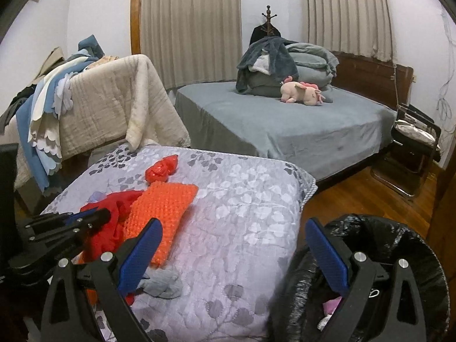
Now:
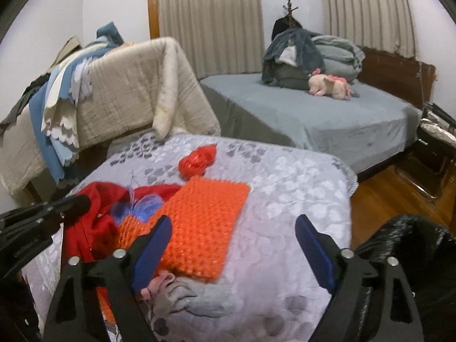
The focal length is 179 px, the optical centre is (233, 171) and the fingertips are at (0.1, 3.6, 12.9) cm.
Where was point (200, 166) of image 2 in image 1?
[162, 174]
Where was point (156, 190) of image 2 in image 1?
[124, 195]
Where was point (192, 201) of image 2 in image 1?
[149, 203]
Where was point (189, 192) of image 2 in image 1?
[148, 196]
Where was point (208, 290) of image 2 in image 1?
[157, 273]
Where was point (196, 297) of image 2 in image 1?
[149, 279]
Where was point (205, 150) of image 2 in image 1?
[168, 160]
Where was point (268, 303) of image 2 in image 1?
[210, 289]
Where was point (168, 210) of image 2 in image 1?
[131, 212]
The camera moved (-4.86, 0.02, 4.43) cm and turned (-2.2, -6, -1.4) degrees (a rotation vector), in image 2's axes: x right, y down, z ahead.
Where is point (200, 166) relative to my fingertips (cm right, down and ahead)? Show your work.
Match in image 1: (162, 174)
Lens distortion: too large to triangulate
Depth by eye ≈ 31.1 cm
Right of the camera = (x − centre x) × depth ÷ focal length = (200 − 233) × 31.1 ÷ 179 = -5.7 cm
Down from the camera = (y − centre y) × depth ÷ focal length = (166 − 171) × 31.1 ÷ 179 = -0.9 cm
Offset = (right, down, depth) − fingertips = (-5.7, -0.9, 31.1) − (0.1, 3.6, 12.9) = (-5.8, -4.5, 18.2) cm
Between the fingers? no
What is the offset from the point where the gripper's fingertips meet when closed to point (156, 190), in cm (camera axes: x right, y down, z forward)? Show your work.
Match in image 1: (124, 195)
Lens distortion: too large to triangulate
Depth by eye ≈ 23.5 cm
Right of the camera ≈ -10.9 cm
Down from the camera ≈ 2.7 cm
Offset = (right, down, depth) − fingertips = (-10.9, 2.7, 23.5) − (0.1, 3.6, 12.9) = (-11.0, -0.9, 10.6) cm
Between the fingers? no
